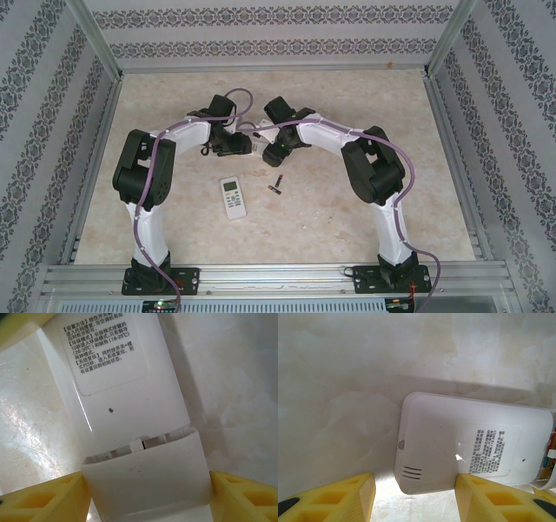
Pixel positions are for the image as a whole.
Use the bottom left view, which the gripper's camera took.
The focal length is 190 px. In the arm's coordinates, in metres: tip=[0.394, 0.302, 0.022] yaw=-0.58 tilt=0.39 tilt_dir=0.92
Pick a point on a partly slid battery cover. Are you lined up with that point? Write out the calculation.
Partly slid battery cover: at (148, 474)
Going straight down, the gripper lands at: (149, 480)
Gap right in the picture ~ -0.001 m
Gap up in the picture ~ 0.007 m
Picture right, in the arm's axes = (cos(yaw), sin(yaw)) = (cos(-0.58), sin(-0.58)) = (0.836, -0.548)
Picture up, in the arm's axes = (-sin(yaw), cos(yaw)) = (0.548, 0.836)
Move = gap right * picture right + gap up * picture up = -0.001 * (0.836, -0.548) + 0.007 * (0.548, 0.836) = (0.003, 0.006) m
Goal = tip + move = (0.394, 0.302) + (0.003, 0.006) = (0.397, 0.308) m
Distance to move = sqrt(0.003**2 + 0.006**2) = 0.007 m
Lined up (within 0.02 m)? 0.007 < 0.02, so yes
